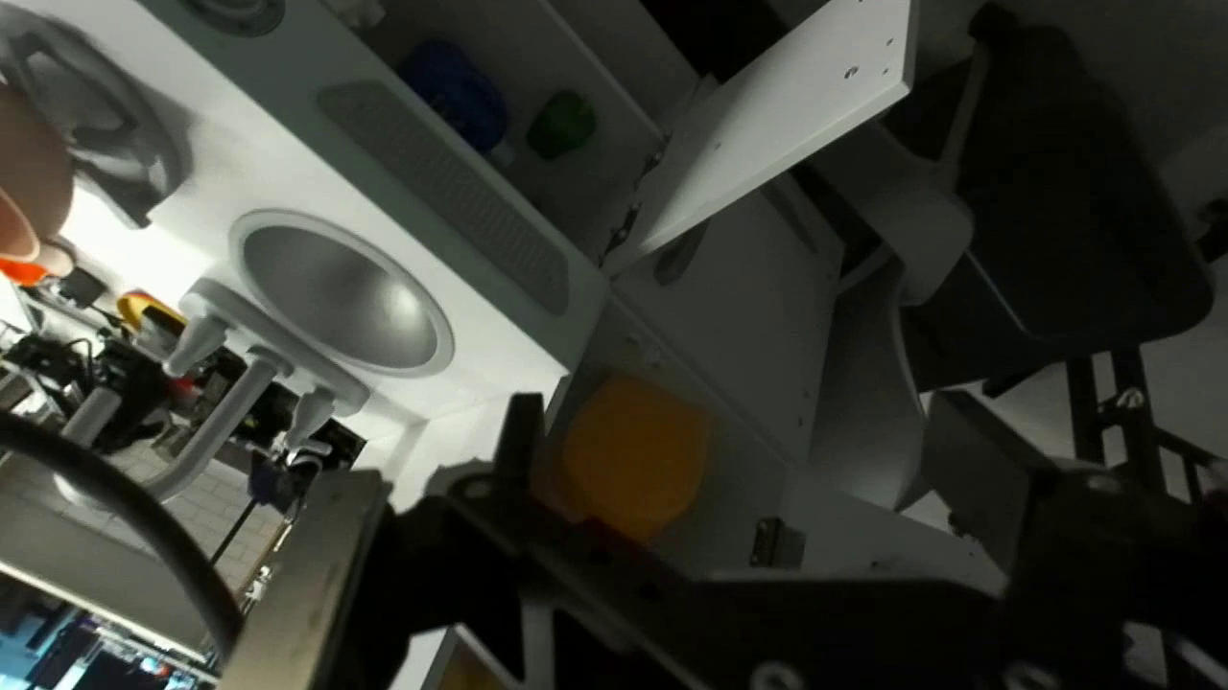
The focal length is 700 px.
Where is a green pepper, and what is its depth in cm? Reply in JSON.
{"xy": [563, 126], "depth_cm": 60.1}
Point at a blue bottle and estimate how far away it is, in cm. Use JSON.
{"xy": [456, 92], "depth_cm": 60.1}
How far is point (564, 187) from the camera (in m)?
0.69
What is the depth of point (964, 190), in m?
0.92
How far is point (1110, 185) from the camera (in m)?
0.86
